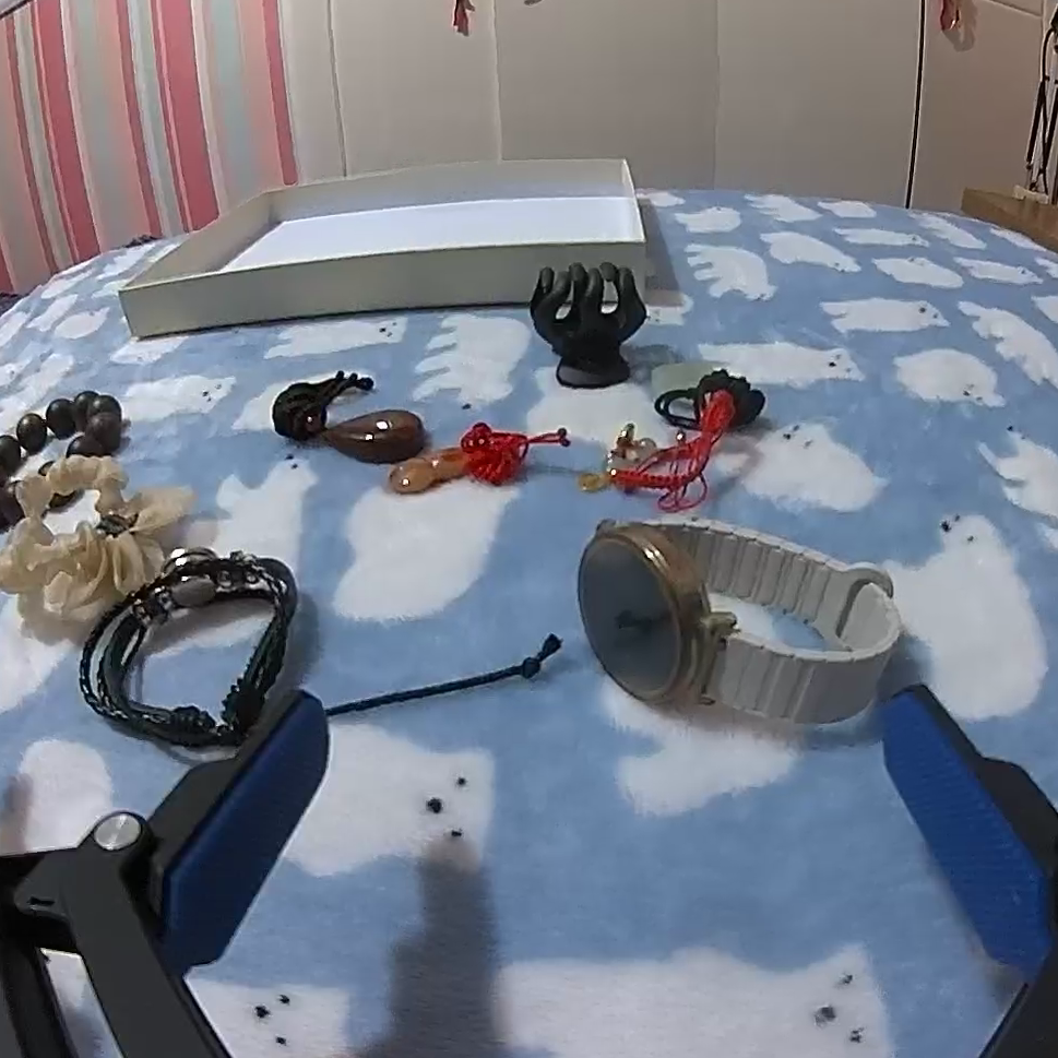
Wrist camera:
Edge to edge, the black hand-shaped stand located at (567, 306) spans 46 millimeters.
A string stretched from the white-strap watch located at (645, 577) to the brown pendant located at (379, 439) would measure 134 millimeters.
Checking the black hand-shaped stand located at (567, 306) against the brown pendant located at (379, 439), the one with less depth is the brown pendant.
